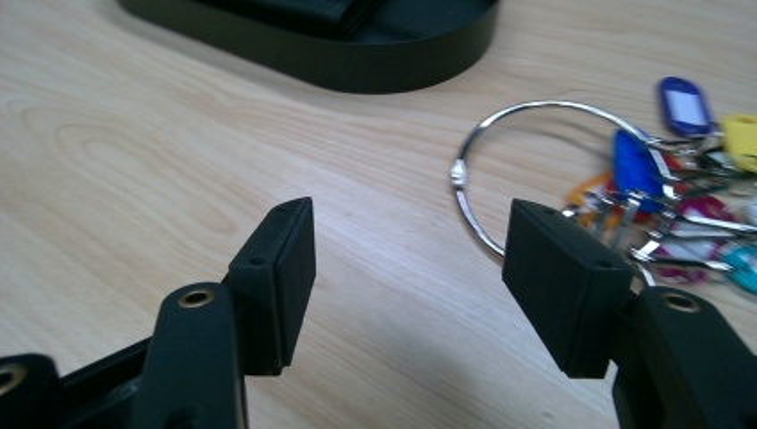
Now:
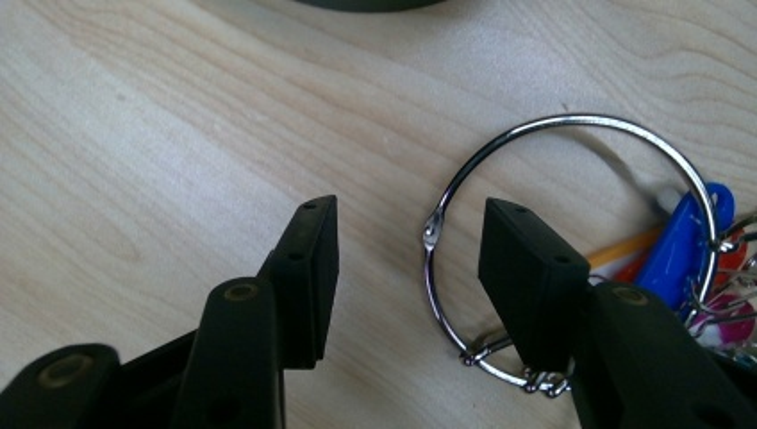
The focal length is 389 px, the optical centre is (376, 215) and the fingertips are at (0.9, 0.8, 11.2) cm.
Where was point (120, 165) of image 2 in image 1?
[232, 174]
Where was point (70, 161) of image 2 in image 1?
[196, 176]
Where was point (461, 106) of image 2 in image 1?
[457, 124]
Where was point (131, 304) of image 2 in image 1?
[217, 266]
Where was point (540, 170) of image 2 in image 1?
[519, 148]
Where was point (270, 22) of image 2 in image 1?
[336, 102]
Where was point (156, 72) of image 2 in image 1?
[265, 128]
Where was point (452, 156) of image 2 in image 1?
[457, 146]
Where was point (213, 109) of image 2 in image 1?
[300, 141]
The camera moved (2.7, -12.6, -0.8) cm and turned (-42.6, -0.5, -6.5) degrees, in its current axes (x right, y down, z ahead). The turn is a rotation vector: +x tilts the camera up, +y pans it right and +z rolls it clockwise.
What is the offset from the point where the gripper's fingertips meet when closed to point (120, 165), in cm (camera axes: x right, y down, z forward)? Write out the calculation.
Match in image 1: (232, 174)
Lens distortion: small
With the camera's turn undone = (232, 174) rotated by (42.6, 0.5, 6.5) degrees = (192, -256)
Disparity in y = -256 - 165 = -421 px
Pixels from centre = -256 - 215 = -471 px
Depth = (focal length × move down - pixels from centre × move ahead) / disparity = (389 × (-12.6) - (-471) × (-0.8)) / (-421) = (-4901.4 - 376.8) / (-421) = -5278.2 / (-421) = 12.5 cm
Right of the camera = (x - centre x) × depth / focal length = (120 - 376) × 12.5 / 389 = -8.2 cm
Down from the camera = (y - centre y) × depth / focal length = (165 - 215) × 12.5 / 389 = -1.6 cm
From the fingertips = (right, down, depth) - fingertips = (-8.2, -1.6, 12.5) - (0.9, 0.8, 11.2) = (-9.1, -2.4, 1.3) cm
Between the fingers? no
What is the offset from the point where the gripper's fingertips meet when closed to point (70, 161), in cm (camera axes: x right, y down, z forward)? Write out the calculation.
Match in image 1: (196, 176)
Lens distortion: small
With the camera's turn undone = (196, 176) rotated by (42.6, 0.5, 6.5) degrees = (137, -259)
Disparity in y = -259 - 161 = -420 px
Pixels from centre = -259 - 215 = -474 px
Depth = (focal length × move down - pixels from centre × move ahead) / disparity = (389 × (-12.6) - (-474) × (-0.8)) / (-420) = (-4901.4 - 379.2) / (-420) = -5280.6 / (-420) = 12.6 cm
Right of the camera = (x - centre x) × depth / focal length = (70 - 376) × 12.6 / 389 = -9.9 cm
Down from the camera = (y - centre y) × depth / focal length = (161 - 215) × 12.6 / 389 = -1.7 cm
From the fingertips = (right, down, depth) - fingertips = (-9.9, -1.7, 12.6) - (0.9, 0.8, 11.2) = (-10.8, -2.5, 1.4) cm
Between the fingers? no
